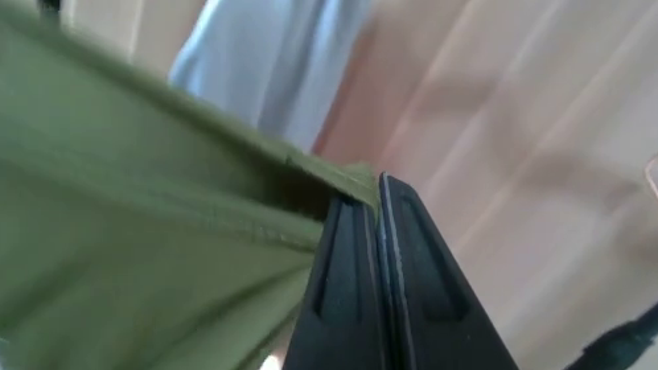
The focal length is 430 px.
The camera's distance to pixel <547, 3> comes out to 464 mm.
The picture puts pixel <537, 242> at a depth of 607 mm.
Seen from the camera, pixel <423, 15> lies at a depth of 514 mm.
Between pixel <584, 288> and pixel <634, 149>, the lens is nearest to pixel <634, 149>.
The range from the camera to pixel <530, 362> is 734 mm.
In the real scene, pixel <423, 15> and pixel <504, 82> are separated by 127 mm, point to point.
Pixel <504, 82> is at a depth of 518 mm.
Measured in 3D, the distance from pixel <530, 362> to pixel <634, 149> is 428 mm.
